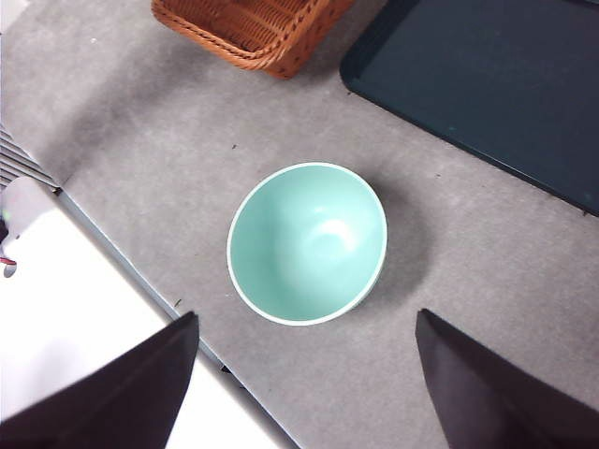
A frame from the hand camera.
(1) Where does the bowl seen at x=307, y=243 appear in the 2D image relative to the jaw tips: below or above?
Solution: The bowl seen at x=307, y=243 appears above the jaw tips in the 2D image.
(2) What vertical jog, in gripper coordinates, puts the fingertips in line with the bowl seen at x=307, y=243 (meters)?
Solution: Go 0.070 meters down.
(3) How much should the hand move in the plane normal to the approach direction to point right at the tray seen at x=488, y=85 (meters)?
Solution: Go 0.146 meters right and 0.052 meters up.
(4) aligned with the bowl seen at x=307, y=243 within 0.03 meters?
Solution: nope
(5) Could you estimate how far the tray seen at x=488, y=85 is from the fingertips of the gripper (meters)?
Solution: About 0.300 meters from the tray seen at x=488, y=85.
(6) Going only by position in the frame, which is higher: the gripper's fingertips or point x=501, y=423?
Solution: In the frame, the gripper's fingertips appear higher than point x=501, y=423.
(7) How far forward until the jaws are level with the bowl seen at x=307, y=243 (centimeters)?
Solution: 21.6 centimeters.
